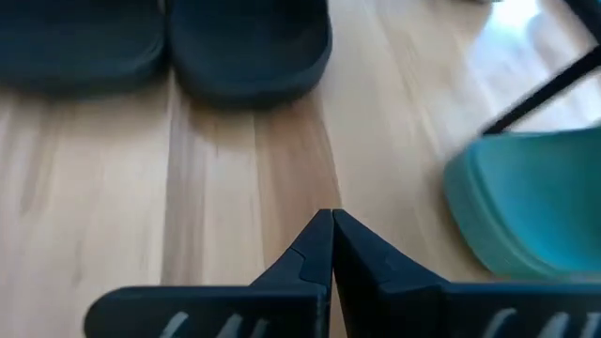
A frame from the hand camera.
how far away is pixel (213, 119) from pixel (351, 206)
In meters, please. A rough figure will do. 0.09
How far into the scene is pixel (198, 119), counting from the camera in meters? A rough figure will do. 0.17
Depth estimate for pixel (366, 173), please. In meters, please. A rough figure will do. 0.18
Please give distance of pixel (366, 173) from pixel (527, 144). In meters, please. A rough figure will do. 0.10
Any idea how far pixel (260, 84) is from pixel (46, 49) in meters? A rough figure will do. 0.10
